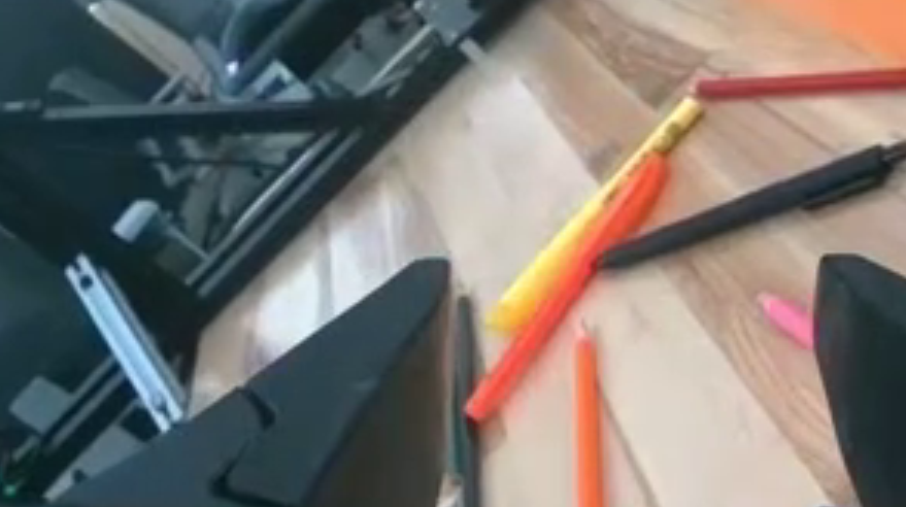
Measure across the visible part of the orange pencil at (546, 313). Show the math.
Real span ≈ 13.9 cm
Edges: (467, 416), (666, 159)
Apparent span = √((666 − 467)² + (416 − 159)²) = 325 px
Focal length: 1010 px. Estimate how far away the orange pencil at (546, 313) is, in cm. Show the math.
Distance from the camera = focal length × real span / apparent span = 1010 × 13.9 / 325 = 43.2 cm
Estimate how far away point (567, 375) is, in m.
0.393
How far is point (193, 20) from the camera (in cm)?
352.6
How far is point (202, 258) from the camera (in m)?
0.825
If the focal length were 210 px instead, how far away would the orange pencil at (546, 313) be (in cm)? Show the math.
Distance from the camera = focal length × real span / apparent span = 210 × 13.9 / 325 = 9.0 cm
